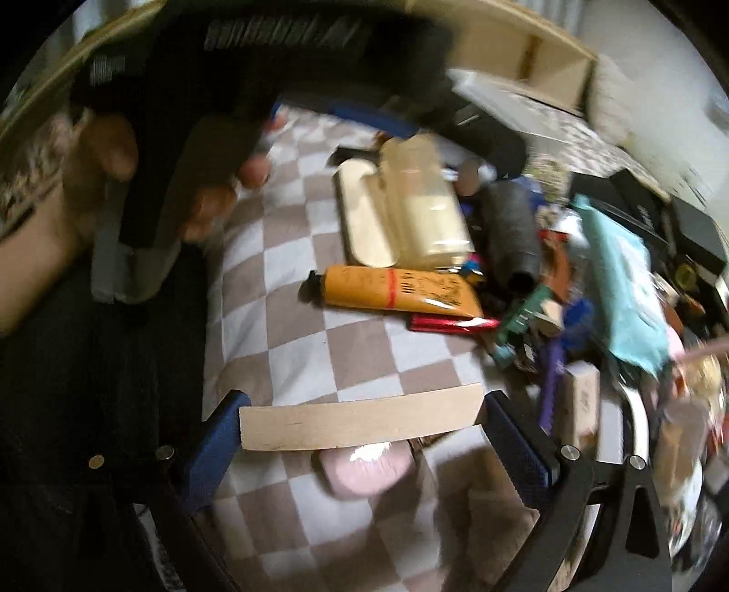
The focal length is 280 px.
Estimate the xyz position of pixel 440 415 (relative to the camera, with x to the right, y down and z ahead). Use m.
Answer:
(0.028, 0.039, 0.099)

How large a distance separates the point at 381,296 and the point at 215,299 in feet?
0.47

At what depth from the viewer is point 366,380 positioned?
192 mm

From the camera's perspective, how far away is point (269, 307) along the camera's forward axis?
21.3 centimetres

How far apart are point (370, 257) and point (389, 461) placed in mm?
158

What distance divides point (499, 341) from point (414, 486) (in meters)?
0.12

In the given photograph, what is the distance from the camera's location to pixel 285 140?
0.34 m

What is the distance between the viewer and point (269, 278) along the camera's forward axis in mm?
226

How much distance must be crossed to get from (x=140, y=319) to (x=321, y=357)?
132mm

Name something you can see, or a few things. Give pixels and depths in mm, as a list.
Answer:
- bed (296,346): 199 mm

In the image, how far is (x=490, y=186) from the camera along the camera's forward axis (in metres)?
0.22

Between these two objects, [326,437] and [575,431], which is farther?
[575,431]

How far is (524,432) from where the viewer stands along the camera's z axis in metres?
0.07

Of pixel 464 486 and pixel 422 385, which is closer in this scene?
pixel 464 486

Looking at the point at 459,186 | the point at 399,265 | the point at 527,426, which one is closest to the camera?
the point at 527,426

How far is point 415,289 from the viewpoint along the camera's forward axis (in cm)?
20.7

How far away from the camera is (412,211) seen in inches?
8.95

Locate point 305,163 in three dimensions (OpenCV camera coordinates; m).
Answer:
(-0.077, -0.185, 0.308)
